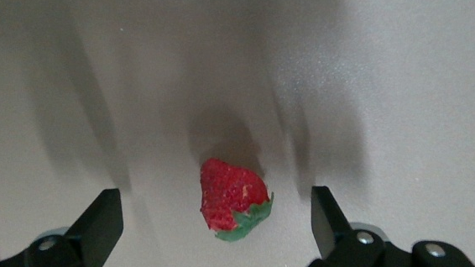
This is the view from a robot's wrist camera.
**I'd like the distance from the camera to the strawberry seen at (235, 202). Answer in a sentence.**
The distance from the camera to the strawberry seen at (235, 202) is 12.9 centimeters.

**Check whether the strawberry seen at (235, 202) measures more than 5 centimeters from side to side.**
No

